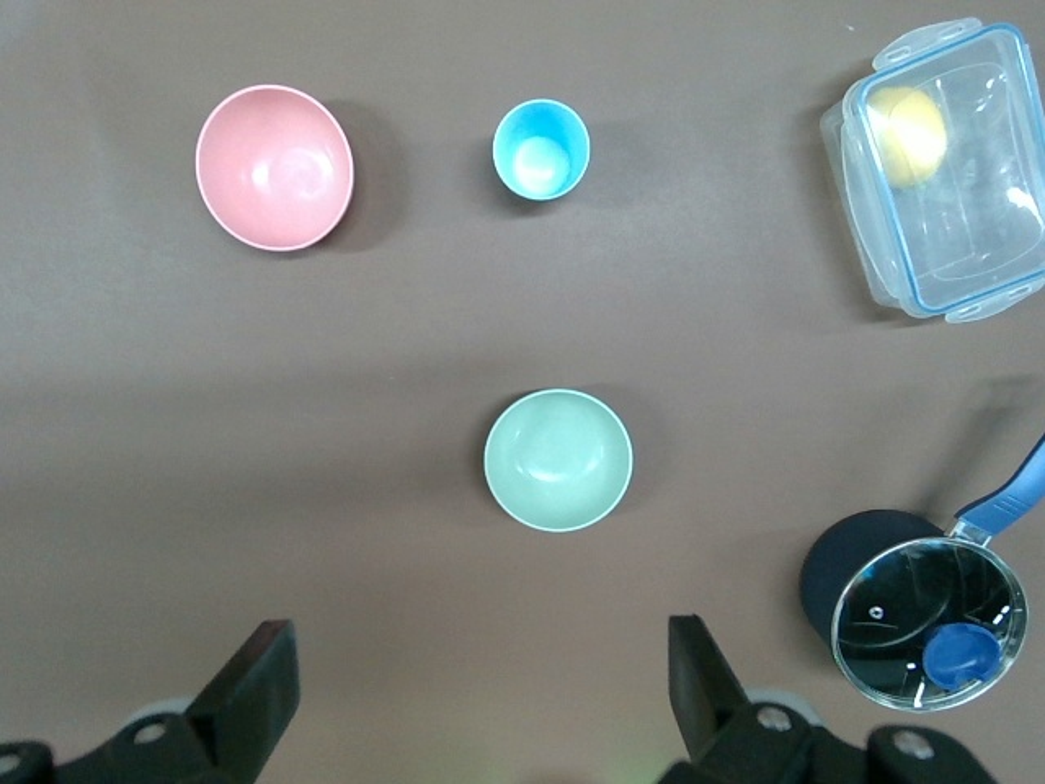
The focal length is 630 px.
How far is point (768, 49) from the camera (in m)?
0.544
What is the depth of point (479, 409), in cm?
62.0
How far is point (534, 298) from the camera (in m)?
0.596
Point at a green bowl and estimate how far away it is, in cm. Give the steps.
Position in the image: (557, 461)
Edges: (494, 428), (624, 493)
Apparent size = √((624 - 494)² + (493 - 428)²) = 145 px
Real size ≈ 13.8 cm
Distance from the camera = focal length · real size / apparent size = 630 · 13.8 / 145 = 60.0 cm
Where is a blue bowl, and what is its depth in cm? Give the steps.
Position in the image: (542, 146)
Edges: (541, 100), (541, 200)
Apparent size = 200 - 100 = 100 px
Real size ≈ 8.2 cm
Distance from the camera = focal length · real size / apparent size = 630 · 8.2 / 100 = 51.7 cm
